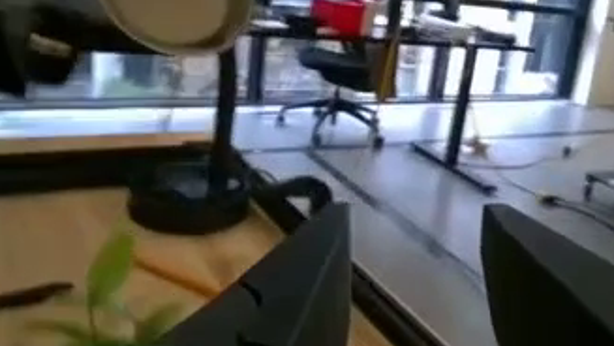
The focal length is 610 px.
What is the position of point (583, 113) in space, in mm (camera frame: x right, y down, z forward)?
(2327, -494, 4880)

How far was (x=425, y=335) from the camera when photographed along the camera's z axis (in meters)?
0.470

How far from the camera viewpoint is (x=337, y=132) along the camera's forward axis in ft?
12.499

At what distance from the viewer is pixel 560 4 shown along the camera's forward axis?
4715mm

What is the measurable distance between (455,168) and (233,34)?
10.029ft

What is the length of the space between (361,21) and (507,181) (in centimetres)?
138.5

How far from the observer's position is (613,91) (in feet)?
15.981

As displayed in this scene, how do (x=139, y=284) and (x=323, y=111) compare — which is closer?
(x=139, y=284)

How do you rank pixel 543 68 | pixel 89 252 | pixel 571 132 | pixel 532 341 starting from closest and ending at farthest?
1. pixel 532 341
2. pixel 89 252
3. pixel 571 132
4. pixel 543 68

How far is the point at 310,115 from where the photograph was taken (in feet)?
12.935

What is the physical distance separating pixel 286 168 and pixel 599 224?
1608mm

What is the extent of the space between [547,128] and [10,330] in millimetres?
4401

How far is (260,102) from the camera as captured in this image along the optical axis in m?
3.830

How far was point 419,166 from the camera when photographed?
3440 millimetres

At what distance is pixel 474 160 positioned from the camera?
11.886 feet

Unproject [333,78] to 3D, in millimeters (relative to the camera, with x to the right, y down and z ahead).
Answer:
(160, -555, 3512)

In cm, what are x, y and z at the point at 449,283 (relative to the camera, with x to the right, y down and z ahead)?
(54.4, 41.3, 229.3)

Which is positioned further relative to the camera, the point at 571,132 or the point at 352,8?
the point at 571,132

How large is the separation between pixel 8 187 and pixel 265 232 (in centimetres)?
27.2

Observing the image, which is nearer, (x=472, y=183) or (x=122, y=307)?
(x=122, y=307)

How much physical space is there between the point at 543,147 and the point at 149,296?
154.50 inches

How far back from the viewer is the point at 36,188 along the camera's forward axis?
67.7 cm

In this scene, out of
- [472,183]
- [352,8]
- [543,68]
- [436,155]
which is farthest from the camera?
[543,68]
